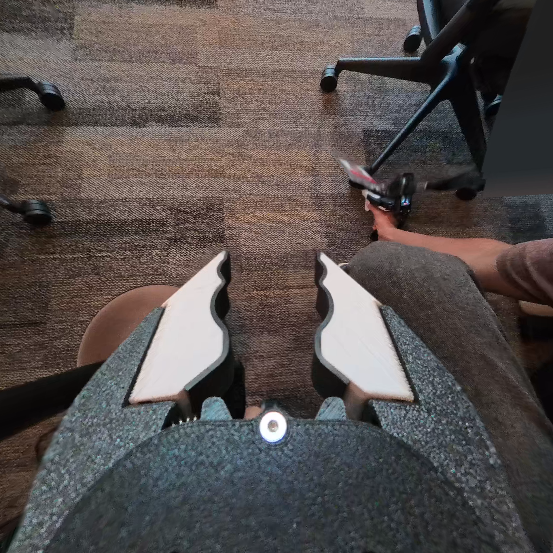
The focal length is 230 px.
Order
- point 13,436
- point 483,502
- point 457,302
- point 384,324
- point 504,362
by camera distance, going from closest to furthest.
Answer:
1. point 483,502
2. point 384,324
3. point 457,302
4. point 504,362
5. point 13,436

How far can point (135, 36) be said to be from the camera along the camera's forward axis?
2.708ft

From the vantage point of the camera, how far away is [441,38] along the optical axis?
1.330 ft

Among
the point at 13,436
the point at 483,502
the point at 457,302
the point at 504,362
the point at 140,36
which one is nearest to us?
the point at 483,502

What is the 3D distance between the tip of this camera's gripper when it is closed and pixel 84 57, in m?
1.178

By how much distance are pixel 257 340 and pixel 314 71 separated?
993mm

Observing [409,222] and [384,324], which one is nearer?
[384,324]

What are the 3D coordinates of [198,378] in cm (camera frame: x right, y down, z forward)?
(-2.2, 2.9, 6.5)

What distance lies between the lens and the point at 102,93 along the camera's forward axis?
781mm

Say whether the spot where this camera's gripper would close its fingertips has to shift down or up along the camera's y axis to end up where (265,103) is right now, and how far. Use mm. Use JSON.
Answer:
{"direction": "up", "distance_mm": 604}

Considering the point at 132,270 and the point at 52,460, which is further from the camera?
the point at 132,270

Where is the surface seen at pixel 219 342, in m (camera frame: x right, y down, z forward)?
(-0.019, 0.022, 0.076)

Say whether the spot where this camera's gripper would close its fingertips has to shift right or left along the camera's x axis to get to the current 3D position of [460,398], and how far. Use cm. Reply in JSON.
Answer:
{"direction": "right", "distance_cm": 4.8}

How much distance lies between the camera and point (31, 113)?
74.8 centimetres

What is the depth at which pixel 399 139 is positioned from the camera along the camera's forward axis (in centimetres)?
69.8

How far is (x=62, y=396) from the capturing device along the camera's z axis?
294 millimetres

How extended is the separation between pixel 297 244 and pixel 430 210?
488mm

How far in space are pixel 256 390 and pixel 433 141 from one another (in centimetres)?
106.4

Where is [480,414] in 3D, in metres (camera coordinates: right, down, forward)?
(0.165, 0.111, 0.187)

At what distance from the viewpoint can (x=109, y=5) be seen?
836mm

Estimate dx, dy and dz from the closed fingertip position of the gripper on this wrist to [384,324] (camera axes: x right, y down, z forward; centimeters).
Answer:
(3.9, 3.2, -6.9)

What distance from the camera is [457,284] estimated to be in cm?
16.3

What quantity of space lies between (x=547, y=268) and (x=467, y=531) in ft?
1.672

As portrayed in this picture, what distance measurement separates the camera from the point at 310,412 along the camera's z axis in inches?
26.56

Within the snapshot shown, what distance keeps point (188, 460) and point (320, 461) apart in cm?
2.6

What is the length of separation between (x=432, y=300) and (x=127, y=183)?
2.886ft

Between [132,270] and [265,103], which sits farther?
[265,103]
